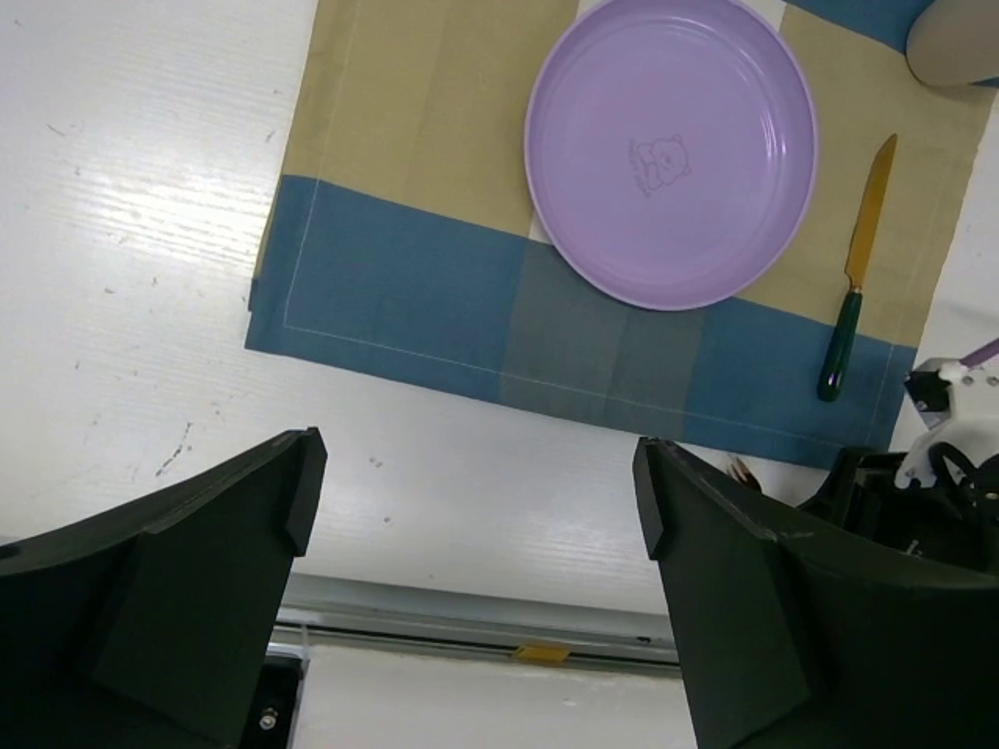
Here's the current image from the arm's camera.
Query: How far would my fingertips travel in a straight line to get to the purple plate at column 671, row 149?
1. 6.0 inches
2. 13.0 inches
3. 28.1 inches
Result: 2. 13.0 inches
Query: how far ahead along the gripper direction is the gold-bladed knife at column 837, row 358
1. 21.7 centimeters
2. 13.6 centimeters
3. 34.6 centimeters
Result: 1. 21.7 centimeters
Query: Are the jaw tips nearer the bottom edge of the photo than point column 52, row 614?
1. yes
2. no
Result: 2. no
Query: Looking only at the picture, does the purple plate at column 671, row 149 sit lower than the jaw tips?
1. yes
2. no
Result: 2. no
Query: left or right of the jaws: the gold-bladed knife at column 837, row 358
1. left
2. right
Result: 2. right
